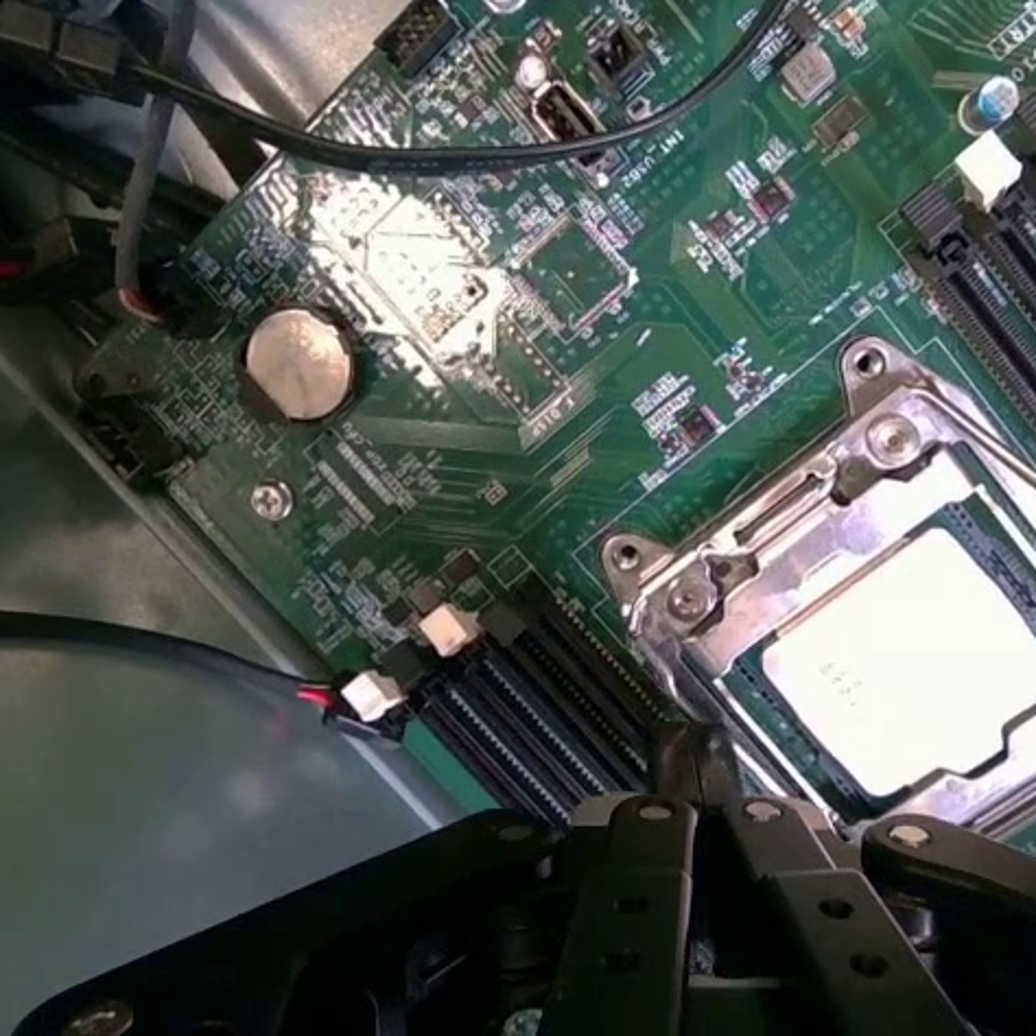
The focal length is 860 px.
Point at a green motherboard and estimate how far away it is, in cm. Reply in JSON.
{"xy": [473, 272], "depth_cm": 15.5}
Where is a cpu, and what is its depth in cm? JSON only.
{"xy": [936, 661], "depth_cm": 15.5}
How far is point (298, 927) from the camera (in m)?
0.083
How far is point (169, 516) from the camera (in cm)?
16.9
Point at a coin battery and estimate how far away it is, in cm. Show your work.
Position in the image: (298, 357)
Opposite edges: (260, 322), (342, 404)
Span in the image = √((342 − 260)² + (404 − 322)²) = 116 px
True span ≈ 2.1 cm
Distance from the camera = focal length × true span ÷ span in the image = 860 × 2.1 ÷ 116 = 15.6 cm
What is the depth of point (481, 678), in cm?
16.7
